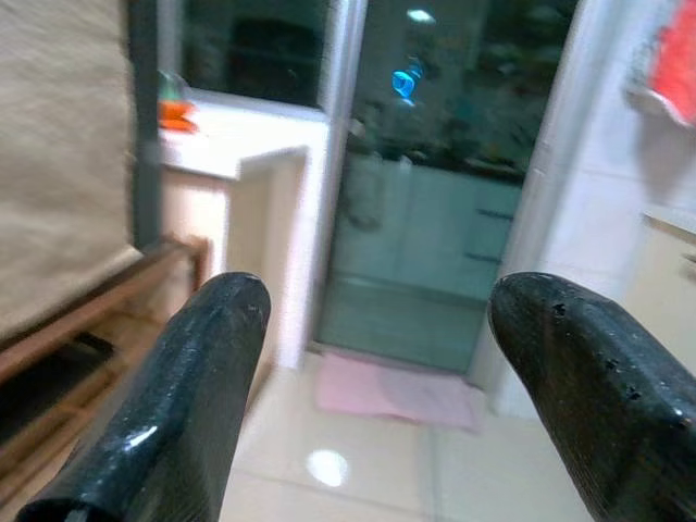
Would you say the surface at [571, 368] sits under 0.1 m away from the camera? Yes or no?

yes

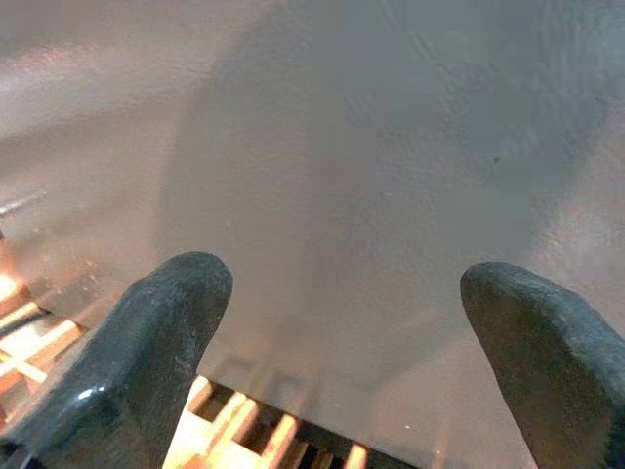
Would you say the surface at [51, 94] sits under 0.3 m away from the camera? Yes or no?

yes

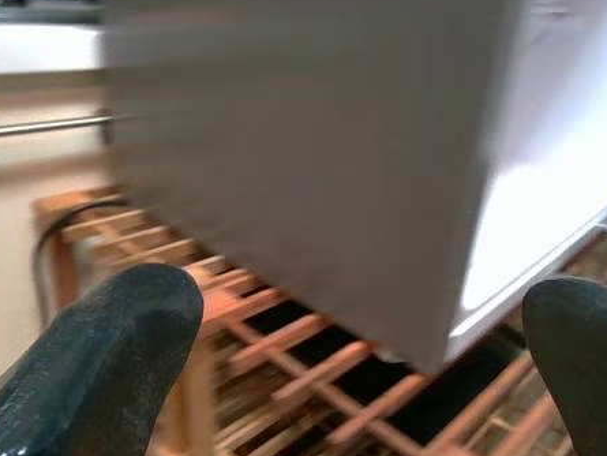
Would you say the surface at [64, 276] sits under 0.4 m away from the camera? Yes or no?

no

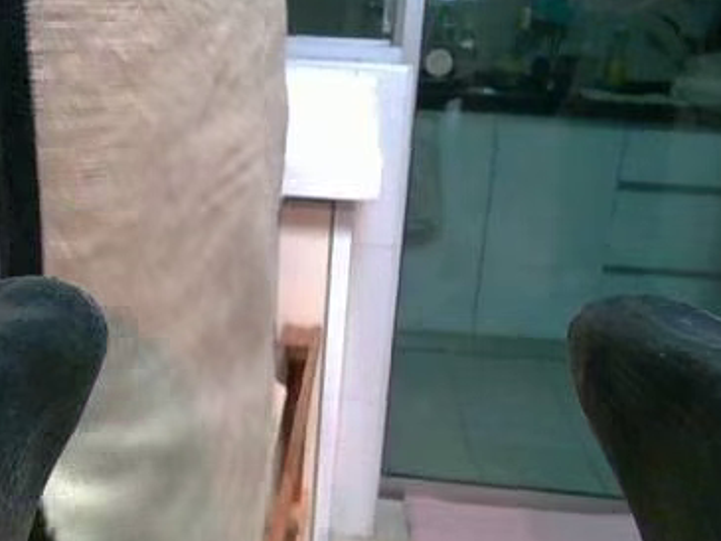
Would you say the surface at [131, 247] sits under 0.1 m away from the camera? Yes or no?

no

